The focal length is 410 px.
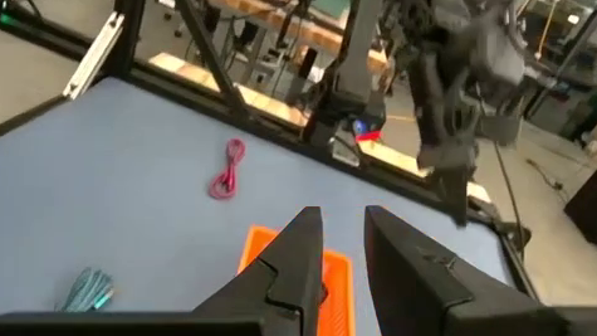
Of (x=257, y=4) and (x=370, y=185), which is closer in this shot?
(x=370, y=185)

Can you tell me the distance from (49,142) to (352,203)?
0.415 metres

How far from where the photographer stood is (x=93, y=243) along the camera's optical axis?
40.3 centimetres

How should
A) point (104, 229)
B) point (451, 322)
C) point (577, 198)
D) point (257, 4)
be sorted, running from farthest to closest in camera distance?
1. point (577, 198)
2. point (257, 4)
3. point (104, 229)
4. point (451, 322)

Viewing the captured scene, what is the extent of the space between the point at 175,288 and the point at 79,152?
0.737 ft

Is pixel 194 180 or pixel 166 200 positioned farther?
pixel 194 180

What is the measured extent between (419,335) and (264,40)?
5.605 ft

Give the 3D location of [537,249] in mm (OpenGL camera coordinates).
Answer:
(1494, -511, -2501)

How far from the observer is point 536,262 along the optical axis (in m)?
2.365

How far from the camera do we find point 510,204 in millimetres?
2922

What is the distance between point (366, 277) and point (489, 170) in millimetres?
3173

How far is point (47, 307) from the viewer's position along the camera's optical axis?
0.338m

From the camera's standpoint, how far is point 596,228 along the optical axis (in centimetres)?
287.6

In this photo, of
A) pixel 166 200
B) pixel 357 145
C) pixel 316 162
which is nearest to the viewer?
pixel 166 200

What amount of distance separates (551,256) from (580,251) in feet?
1.283

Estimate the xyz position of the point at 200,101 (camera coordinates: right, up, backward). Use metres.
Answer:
(-0.164, 0.113, -0.693)

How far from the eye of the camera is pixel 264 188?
1.909ft

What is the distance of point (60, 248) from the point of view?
0.386 m

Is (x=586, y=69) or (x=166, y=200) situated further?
(x=586, y=69)

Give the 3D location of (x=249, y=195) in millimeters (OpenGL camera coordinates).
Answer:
(-65, -37, -556)

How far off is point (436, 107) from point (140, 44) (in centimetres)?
50.0

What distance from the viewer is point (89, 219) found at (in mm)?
425

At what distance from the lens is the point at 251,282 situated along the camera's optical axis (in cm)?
6.7
